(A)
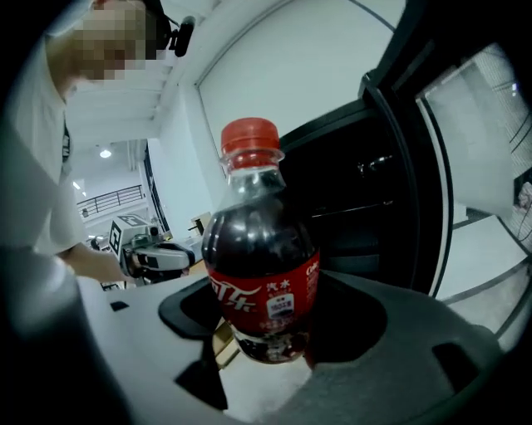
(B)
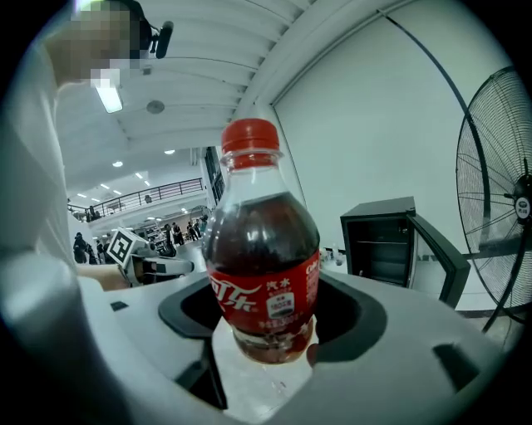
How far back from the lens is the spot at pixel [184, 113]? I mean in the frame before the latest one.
~975 mm

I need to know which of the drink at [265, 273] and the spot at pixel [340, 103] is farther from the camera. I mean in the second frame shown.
The spot at pixel [340, 103]

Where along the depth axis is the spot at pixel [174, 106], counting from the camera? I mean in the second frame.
~1220 mm

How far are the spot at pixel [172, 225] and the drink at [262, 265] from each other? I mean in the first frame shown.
~2854 mm

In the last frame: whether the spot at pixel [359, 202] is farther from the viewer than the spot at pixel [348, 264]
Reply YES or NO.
YES

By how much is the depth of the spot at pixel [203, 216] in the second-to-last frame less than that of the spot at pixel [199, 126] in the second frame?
627 mm

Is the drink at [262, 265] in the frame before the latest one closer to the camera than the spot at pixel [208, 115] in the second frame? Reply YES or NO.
YES

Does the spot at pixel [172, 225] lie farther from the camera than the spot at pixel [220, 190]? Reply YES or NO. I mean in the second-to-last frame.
YES

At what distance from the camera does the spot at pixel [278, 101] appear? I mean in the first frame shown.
~687 mm

